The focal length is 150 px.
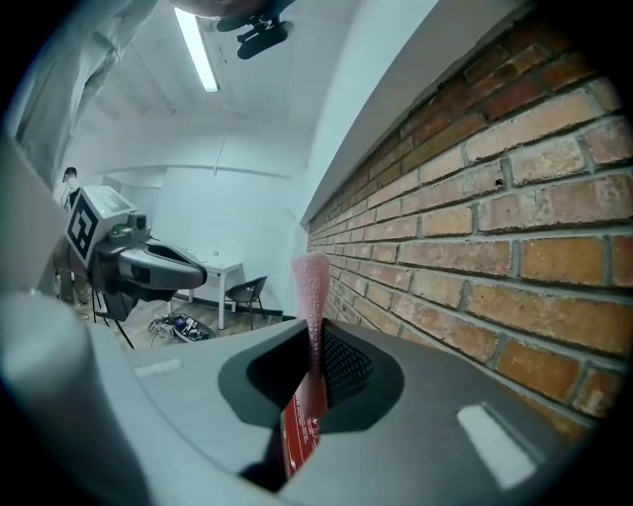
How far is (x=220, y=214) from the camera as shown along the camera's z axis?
1983mm

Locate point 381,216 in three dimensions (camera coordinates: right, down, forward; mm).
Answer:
(196, -95, 430)

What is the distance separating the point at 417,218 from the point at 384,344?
30.9 cm

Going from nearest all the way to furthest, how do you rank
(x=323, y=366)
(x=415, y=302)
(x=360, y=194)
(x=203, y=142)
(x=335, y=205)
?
(x=323, y=366) < (x=415, y=302) < (x=360, y=194) < (x=335, y=205) < (x=203, y=142)

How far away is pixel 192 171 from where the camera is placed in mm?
1890

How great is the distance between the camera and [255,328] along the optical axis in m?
1.677

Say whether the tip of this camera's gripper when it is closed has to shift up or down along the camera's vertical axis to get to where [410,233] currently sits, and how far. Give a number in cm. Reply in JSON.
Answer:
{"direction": "up", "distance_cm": 8.5}

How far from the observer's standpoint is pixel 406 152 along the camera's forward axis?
32.3 cm

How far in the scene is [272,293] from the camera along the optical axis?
2.111 meters

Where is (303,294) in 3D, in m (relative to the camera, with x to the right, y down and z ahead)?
(-0.010, 0.033, 0.104)

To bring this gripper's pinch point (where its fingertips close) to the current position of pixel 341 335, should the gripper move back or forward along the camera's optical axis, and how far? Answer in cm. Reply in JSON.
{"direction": "back", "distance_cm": 2.8}

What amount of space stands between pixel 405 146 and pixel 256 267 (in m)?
2.151

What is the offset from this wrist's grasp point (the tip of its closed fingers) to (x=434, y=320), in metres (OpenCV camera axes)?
(0.212, 0.075, 0.099)

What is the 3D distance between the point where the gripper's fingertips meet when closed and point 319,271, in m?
0.037

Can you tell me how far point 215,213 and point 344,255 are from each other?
2.180 m

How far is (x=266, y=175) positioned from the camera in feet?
6.891

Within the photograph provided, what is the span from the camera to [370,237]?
476mm

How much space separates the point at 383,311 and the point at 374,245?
0.199m

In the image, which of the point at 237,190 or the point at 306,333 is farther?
the point at 237,190

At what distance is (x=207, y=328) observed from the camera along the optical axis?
1.258 meters

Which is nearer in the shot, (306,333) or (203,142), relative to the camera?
(306,333)

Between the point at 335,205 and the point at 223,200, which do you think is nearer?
the point at 335,205

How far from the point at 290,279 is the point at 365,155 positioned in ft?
6.042

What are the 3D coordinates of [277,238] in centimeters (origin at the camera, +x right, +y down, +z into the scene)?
(-58.0, -13.4, 212.3)

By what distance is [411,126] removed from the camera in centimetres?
29.5

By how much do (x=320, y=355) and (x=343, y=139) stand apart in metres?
0.543

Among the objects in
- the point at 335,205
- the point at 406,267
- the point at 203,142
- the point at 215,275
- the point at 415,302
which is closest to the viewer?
the point at 415,302
